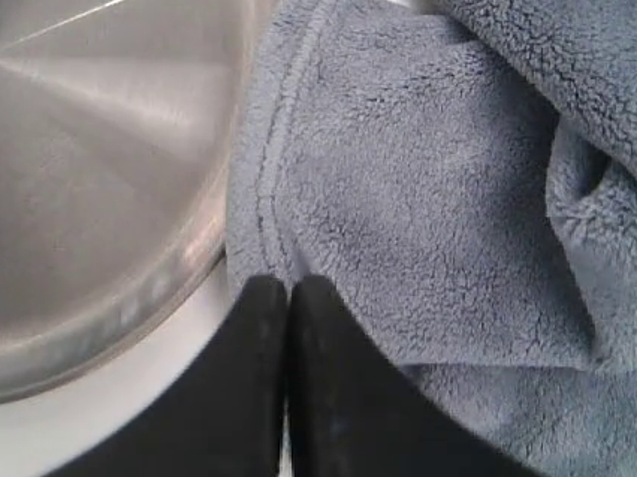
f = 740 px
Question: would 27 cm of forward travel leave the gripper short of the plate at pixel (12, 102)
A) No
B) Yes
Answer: A

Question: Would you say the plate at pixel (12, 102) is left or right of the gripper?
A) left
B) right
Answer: A

